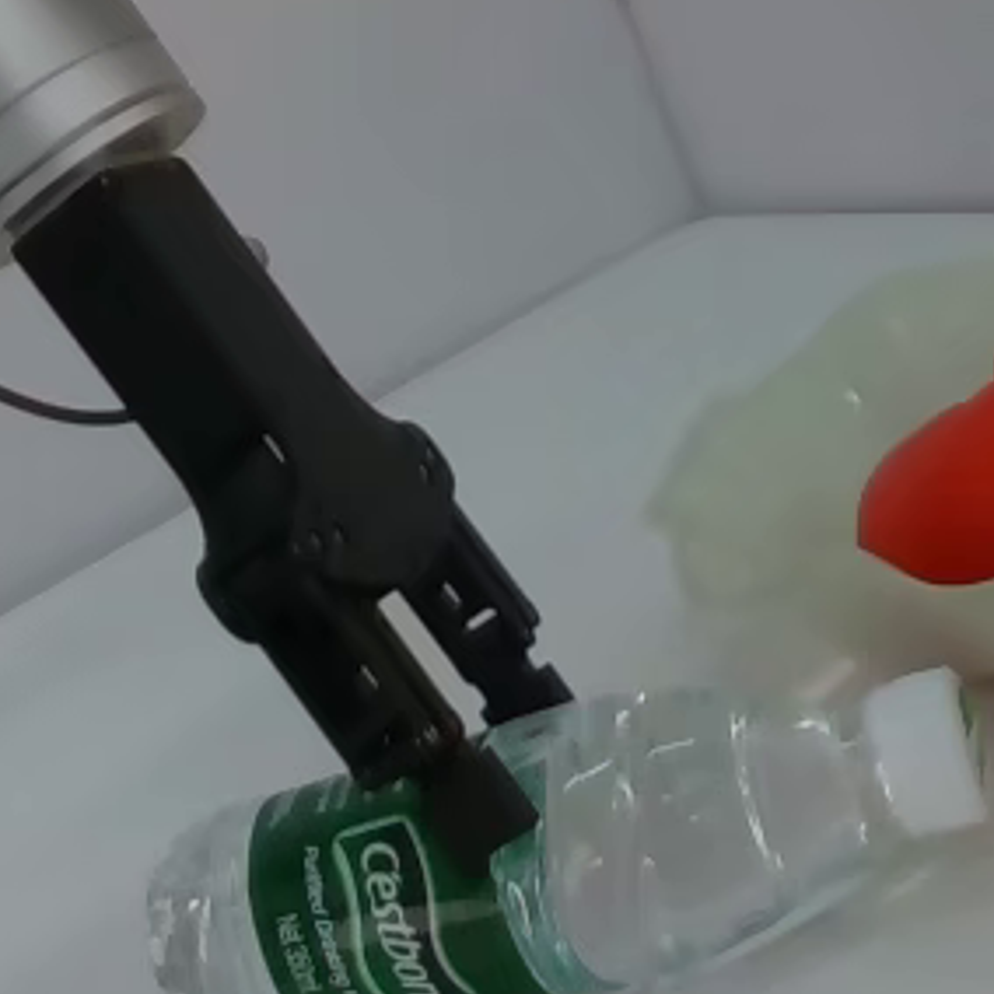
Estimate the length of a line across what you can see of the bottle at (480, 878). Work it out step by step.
Actual size ≈ 17.7 cm
Opposite edges: (152, 964), (979, 750)
Apparent size = √((979 - 152)² + (964 - 750)²) = 854 px
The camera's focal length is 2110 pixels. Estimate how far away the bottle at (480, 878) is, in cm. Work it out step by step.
Distance = focal length · actual size / apparent size = 2110 · 17.7 / 854 = 43.7 cm
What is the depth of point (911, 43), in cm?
81.8
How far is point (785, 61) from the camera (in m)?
0.897
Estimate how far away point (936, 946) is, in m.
0.418
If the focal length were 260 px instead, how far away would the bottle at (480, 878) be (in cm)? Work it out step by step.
Distance = focal length · actual size / apparent size = 260 · 17.7 / 854 = 5.4 cm
